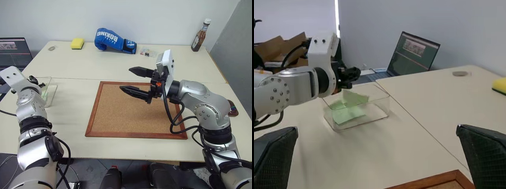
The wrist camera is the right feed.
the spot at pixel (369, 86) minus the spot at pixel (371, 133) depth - 9.4 inches
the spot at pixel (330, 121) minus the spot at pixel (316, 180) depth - 6.7 inches
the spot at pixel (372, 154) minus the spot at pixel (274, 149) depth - 14.8 inches
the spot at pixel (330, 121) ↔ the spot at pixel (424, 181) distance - 10.5 inches
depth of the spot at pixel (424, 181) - 14.6 inches
